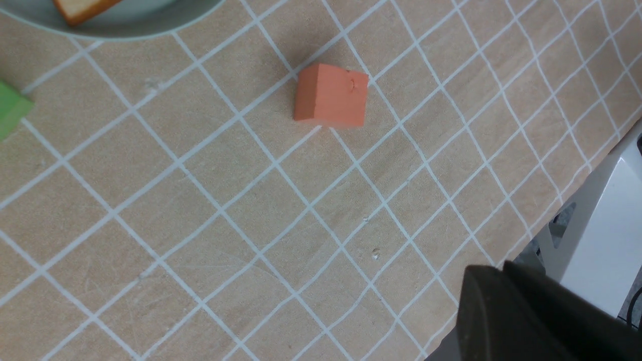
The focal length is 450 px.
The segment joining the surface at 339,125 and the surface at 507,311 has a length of 8.8 inches.
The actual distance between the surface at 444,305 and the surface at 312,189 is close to 6.2 inches.
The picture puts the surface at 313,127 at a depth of 12.6 inches.
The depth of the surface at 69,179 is 10.2 inches.
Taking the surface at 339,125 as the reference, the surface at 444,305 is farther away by 3.0 inches.
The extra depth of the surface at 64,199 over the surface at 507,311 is 6.5 inches.
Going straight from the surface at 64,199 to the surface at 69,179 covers 0.5 inches.
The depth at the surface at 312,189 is 12.8 inches.
